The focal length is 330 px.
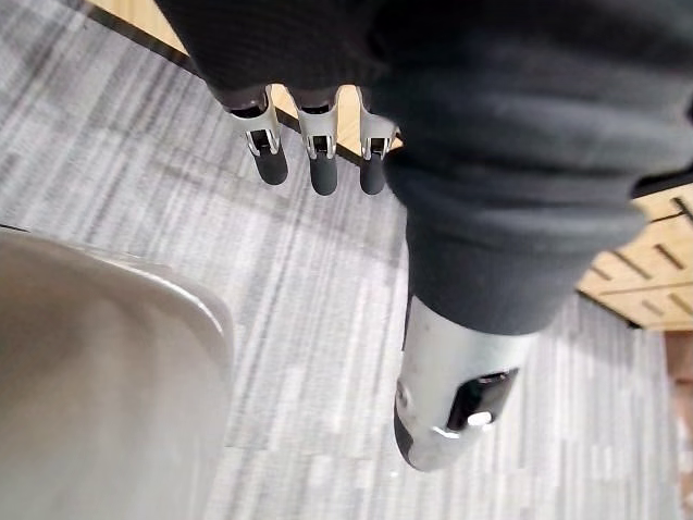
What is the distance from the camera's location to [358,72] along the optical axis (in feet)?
0.219

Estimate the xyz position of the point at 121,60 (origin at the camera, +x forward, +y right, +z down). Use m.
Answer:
(0.520, -0.344, -0.305)

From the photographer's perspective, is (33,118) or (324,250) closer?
(33,118)

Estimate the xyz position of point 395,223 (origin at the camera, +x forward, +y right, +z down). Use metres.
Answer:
(0.791, 0.119, -0.088)

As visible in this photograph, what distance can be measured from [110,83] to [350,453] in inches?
29.42

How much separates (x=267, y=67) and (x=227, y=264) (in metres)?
0.508

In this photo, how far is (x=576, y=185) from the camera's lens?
58mm

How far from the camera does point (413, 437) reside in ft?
0.286

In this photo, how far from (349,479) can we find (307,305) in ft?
1.142

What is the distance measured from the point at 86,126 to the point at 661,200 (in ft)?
3.399

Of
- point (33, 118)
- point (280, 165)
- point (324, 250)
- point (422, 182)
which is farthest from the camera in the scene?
point (324, 250)

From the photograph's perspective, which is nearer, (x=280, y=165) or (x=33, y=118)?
(x=280, y=165)

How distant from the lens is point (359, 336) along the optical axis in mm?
683

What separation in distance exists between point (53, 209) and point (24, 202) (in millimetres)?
29

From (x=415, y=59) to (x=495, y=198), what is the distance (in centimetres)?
2.8

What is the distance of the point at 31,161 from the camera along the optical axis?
1.423ft

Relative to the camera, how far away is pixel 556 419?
100.1 centimetres

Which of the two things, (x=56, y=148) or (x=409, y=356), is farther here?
(x=56, y=148)

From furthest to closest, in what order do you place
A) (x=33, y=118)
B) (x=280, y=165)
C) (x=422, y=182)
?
(x=33, y=118)
(x=280, y=165)
(x=422, y=182)

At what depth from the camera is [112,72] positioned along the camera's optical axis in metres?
0.510

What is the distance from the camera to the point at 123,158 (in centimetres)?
49.6

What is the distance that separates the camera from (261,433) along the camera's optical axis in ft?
1.766

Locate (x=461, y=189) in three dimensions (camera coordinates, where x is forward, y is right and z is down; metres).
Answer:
(0.062, 0.022, -0.013)
